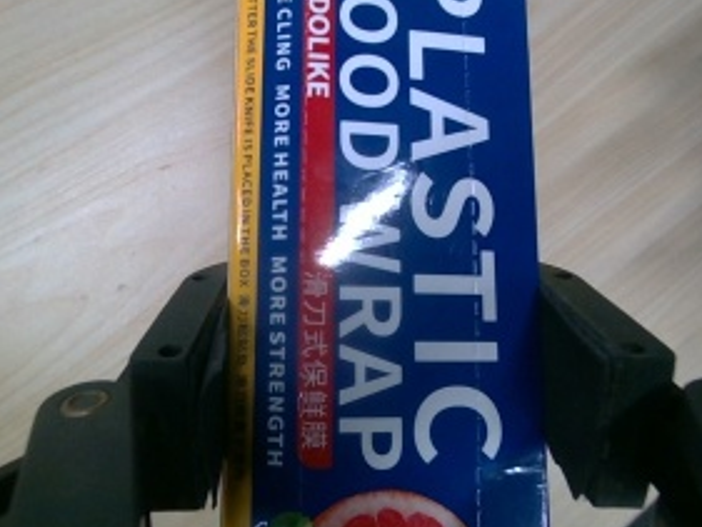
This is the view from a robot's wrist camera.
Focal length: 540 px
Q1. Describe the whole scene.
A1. A mostly blue box with large white lettering sits between two black gripper fingers. It also has a red strip, a yellow edge and a picture of cut citrus fruit near the bottom. Behind it is a pale surface with a wood-grain pattern.

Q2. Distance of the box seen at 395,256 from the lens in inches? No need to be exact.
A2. 4 in

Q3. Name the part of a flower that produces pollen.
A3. The anther, part of the stamen

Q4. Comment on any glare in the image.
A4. A bright reflection near the middle

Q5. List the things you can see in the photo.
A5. A box of plastic food wrap, two black gripper fingers and a light wood-grain surface.

